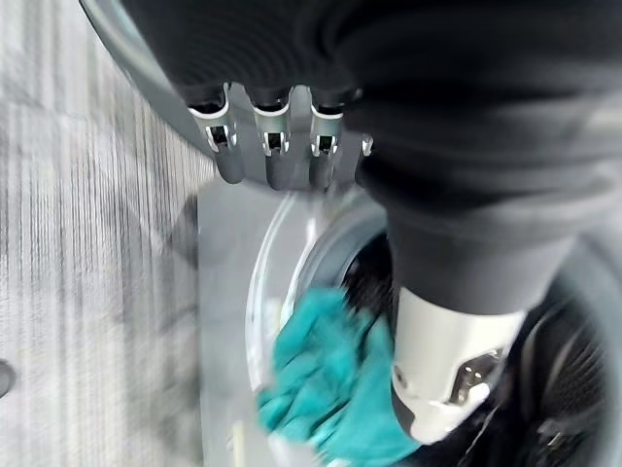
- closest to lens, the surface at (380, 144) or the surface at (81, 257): the surface at (380, 144)
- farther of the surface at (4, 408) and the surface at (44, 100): the surface at (44, 100)
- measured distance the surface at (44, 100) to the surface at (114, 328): 37.2cm
